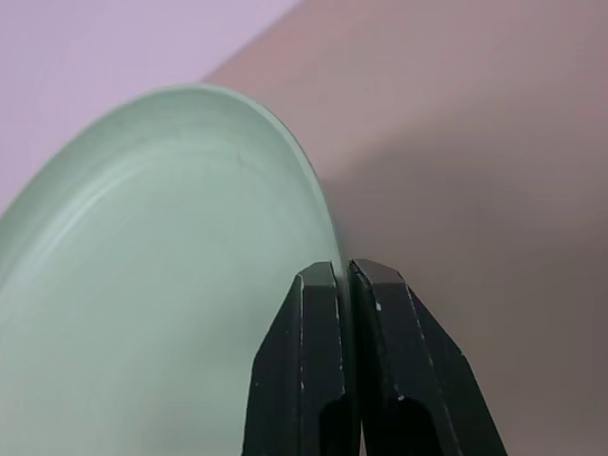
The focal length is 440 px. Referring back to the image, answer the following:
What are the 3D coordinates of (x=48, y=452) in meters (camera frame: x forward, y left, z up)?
(0.150, 0.090, -0.079)

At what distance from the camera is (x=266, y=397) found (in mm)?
62

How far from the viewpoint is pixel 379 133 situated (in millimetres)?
274

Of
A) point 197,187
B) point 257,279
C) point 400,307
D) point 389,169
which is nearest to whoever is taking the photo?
point 400,307

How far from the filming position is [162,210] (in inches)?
6.44

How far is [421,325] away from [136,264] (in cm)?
12.1

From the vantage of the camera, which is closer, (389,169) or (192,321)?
(192,321)

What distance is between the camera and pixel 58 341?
17.4 cm

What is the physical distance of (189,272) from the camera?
145 millimetres

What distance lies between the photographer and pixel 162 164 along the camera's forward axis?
169mm

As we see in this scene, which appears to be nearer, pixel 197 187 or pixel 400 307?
pixel 400 307

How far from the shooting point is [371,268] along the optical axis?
3.49 inches

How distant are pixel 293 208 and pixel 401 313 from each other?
0.06m

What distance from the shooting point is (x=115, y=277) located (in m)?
0.17

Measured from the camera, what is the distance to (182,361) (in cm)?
13.4

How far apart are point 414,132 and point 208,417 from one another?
198 millimetres

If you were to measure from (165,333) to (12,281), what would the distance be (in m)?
0.10

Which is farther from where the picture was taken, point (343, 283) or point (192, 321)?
point (192, 321)

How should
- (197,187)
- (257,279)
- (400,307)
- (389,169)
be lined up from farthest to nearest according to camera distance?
(389,169)
(197,187)
(257,279)
(400,307)

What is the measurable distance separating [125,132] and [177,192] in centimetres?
3.9

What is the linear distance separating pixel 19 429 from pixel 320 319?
0.512 ft

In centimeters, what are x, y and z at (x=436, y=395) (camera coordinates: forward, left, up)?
(6.4, -1.9, -2.4)

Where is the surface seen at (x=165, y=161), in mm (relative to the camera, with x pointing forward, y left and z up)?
(168, 53, 26)
